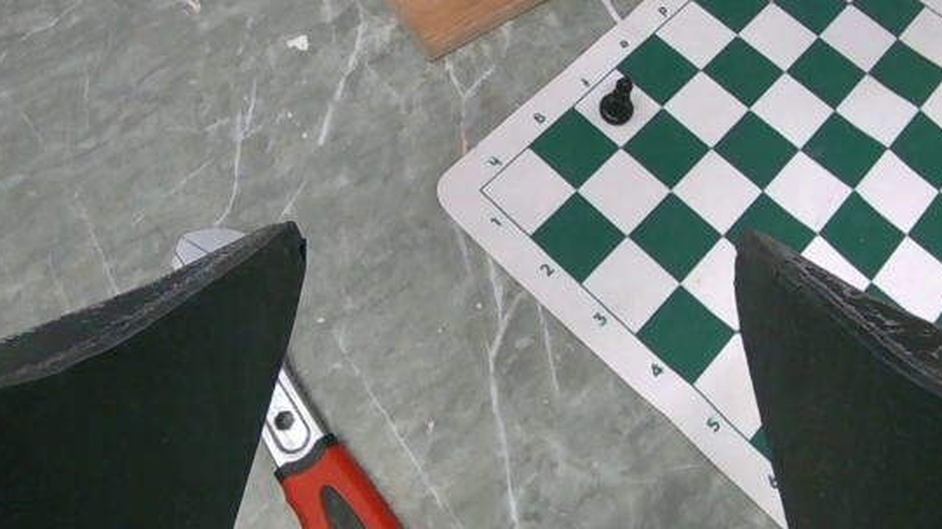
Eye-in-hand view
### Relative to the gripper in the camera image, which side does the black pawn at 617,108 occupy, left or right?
Right

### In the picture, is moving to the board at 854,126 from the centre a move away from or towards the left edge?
Away from

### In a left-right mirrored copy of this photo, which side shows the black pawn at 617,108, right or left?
Left

